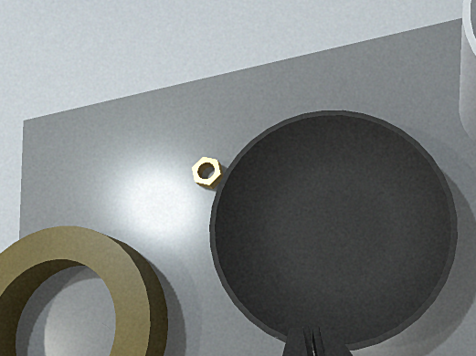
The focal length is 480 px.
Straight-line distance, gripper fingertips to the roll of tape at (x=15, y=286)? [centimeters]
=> 20 centimeters
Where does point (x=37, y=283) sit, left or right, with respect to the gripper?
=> left
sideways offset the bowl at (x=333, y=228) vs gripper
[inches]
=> 1 inch to the right
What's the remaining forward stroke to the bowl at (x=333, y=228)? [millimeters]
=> 122 millimeters
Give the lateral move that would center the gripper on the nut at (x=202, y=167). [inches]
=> 2 inches to the left
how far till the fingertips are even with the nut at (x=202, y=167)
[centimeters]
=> 15 centimeters
